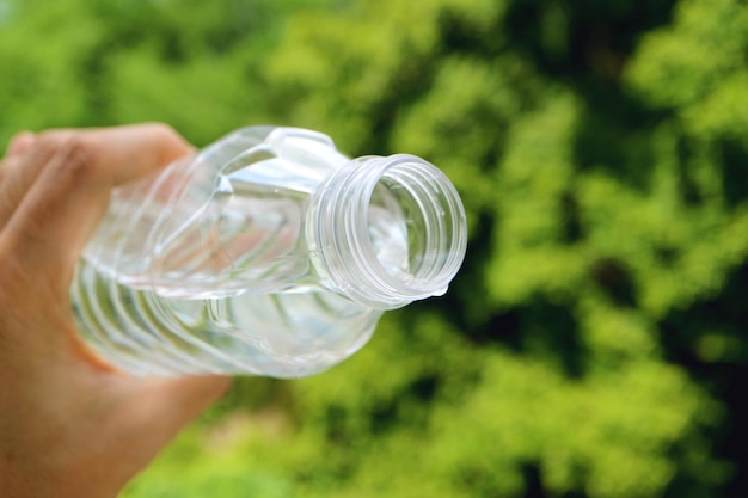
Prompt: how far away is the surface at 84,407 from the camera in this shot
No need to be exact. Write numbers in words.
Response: twelve inches

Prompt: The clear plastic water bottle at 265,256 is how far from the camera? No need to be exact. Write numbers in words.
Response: eleven inches

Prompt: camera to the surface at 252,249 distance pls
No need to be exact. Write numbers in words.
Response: eleven inches

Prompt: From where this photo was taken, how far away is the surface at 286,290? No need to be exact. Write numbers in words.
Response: ten inches

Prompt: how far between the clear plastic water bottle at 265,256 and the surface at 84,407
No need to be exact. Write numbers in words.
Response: three inches

